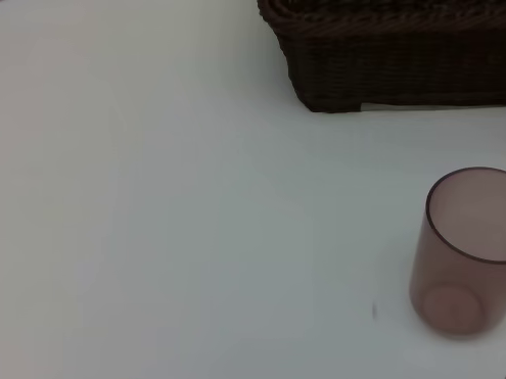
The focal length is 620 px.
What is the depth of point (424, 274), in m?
0.369
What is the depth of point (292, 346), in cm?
40.0
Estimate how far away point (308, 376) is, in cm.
38.8
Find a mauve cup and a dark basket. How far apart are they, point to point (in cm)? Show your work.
Mauve cup: pixel (487, 230), depth ≈ 37.6 cm
Dark basket: pixel (356, 53), depth ≈ 46.9 cm
Difference across the image ≈ 15.4 cm
Depth difference = 46.9 - 37.6 = 9.3 cm
Straight-line distance = sqrt(difference across the image^2 + depth difference^2) = sqrt(15.4^2 + 9.3^2) = 18.0 cm
